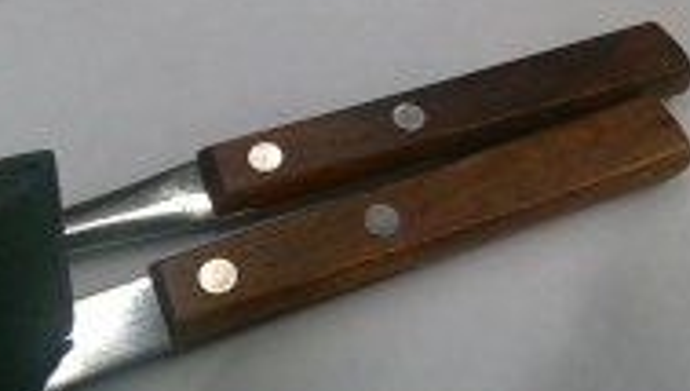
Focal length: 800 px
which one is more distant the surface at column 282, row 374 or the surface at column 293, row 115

surface at column 293, row 115

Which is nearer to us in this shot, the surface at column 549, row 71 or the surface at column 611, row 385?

surface at column 611, row 385

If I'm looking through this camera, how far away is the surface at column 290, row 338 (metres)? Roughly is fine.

0.13

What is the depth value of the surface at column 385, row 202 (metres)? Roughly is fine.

0.13

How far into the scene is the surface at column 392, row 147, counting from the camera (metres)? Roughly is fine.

0.14

